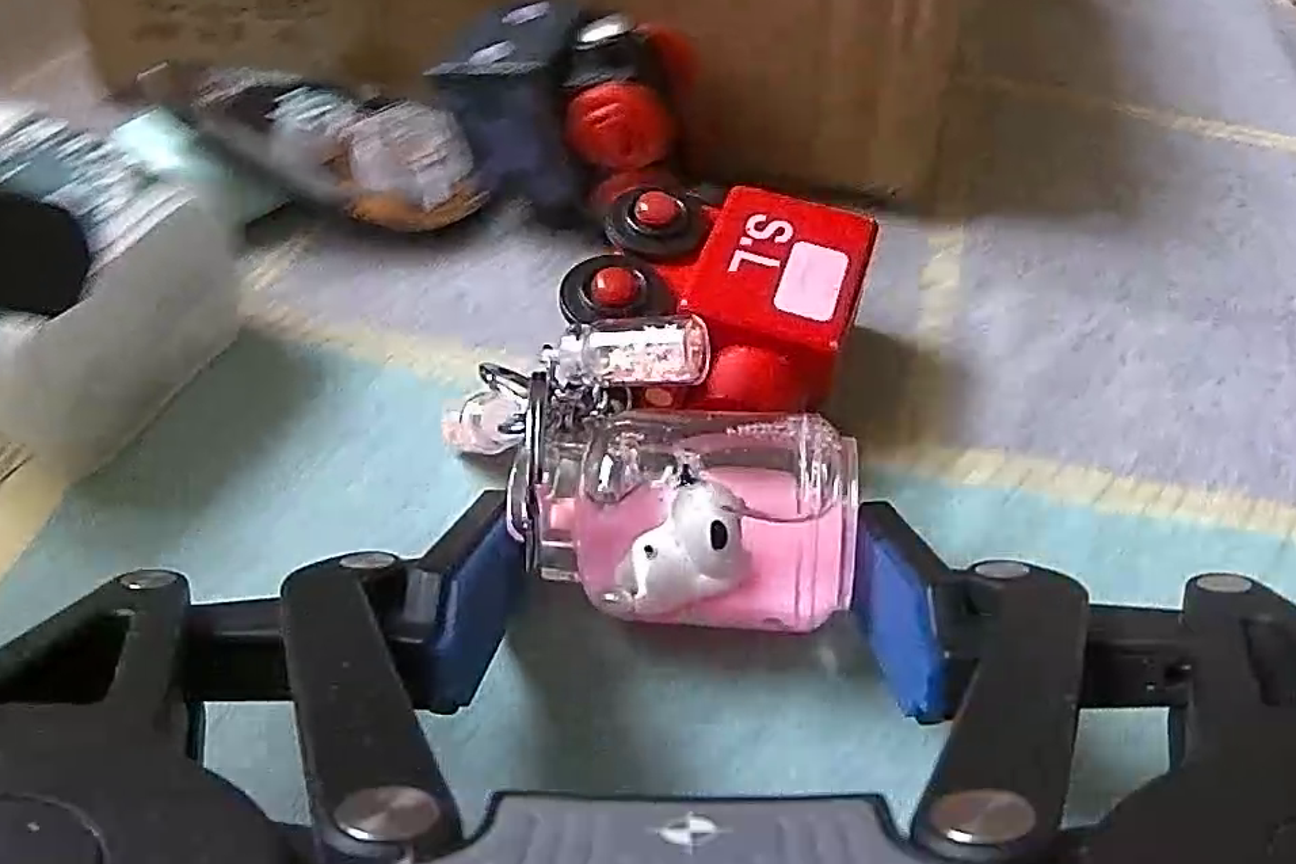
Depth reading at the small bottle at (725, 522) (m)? 0.125
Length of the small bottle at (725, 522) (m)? 0.042
